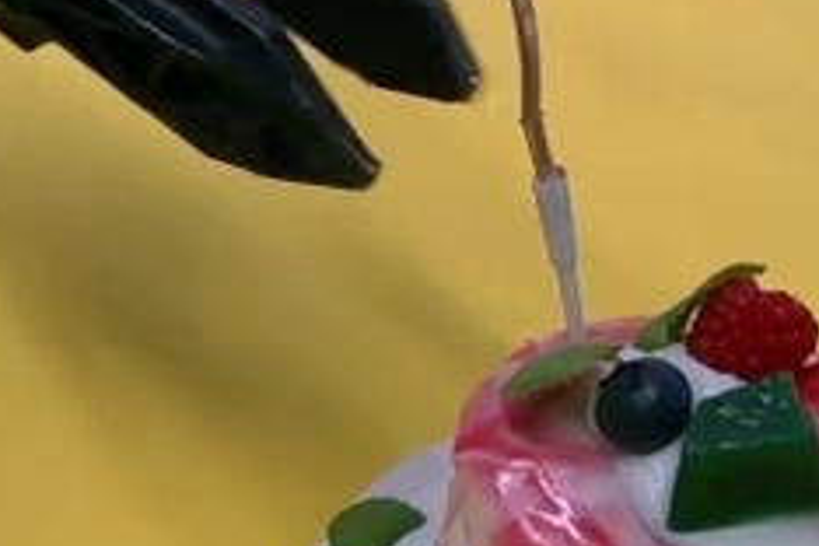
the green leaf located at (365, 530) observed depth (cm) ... 27
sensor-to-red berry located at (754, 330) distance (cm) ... 21
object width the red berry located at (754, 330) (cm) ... 2
